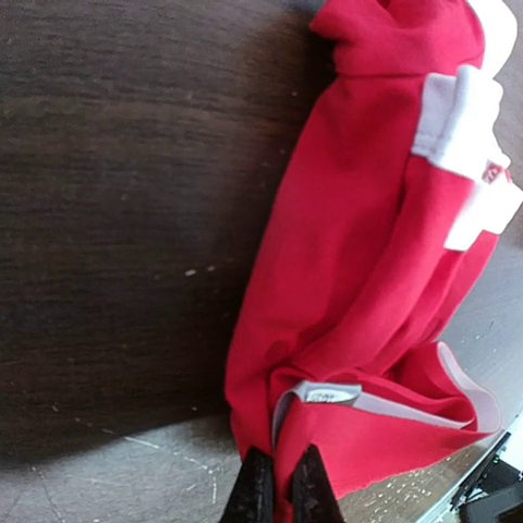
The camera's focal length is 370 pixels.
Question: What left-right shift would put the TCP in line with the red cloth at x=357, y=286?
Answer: 1.7 centimetres right

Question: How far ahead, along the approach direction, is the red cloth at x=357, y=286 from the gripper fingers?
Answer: 1.3 centimetres

